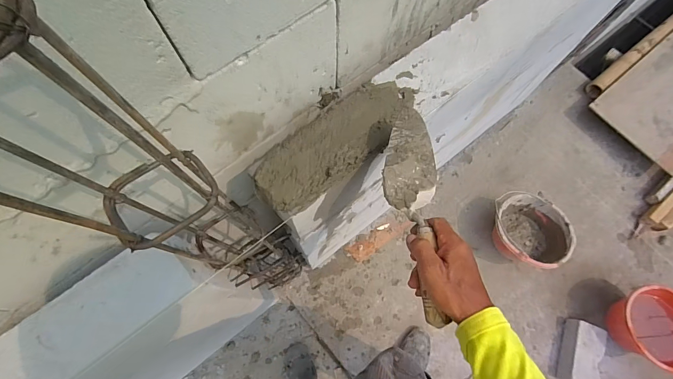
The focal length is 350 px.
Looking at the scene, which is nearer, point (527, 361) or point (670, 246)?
point (527, 361)

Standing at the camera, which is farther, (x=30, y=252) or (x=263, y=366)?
(x=263, y=366)

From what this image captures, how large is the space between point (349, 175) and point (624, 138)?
4.849 ft

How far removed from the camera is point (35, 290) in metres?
0.51

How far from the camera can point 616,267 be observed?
1.29 m

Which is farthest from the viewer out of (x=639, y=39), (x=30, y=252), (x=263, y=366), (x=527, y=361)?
(x=639, y=39)

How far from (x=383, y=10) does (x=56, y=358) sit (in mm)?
648

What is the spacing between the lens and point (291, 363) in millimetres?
1177

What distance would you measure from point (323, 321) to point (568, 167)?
1.15 metres

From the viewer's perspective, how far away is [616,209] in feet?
4.49

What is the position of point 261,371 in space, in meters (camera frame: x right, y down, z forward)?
(-0.259, 0.623, 1.195)

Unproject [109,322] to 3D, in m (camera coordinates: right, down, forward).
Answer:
(-0.287, 0.167, 0.440)

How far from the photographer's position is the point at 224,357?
1.21m

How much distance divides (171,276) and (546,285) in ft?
4.25

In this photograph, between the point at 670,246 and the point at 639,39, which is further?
the point at 639,39

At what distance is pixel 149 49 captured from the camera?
12.85 inches

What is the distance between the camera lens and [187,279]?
1.499 ft

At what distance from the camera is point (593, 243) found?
1.32 meters

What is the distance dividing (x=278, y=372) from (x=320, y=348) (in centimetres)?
16.3

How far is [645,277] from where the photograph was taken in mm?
1310

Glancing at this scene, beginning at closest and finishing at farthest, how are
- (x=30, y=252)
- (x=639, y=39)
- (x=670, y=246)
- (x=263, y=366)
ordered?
(x=30, y=252), (x=263, y=366), (x=670, y=246), (x=639, y=39)

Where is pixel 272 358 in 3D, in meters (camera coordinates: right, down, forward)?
(-0.221, 0.587, 1.211)

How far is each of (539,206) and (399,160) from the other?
102.2cm
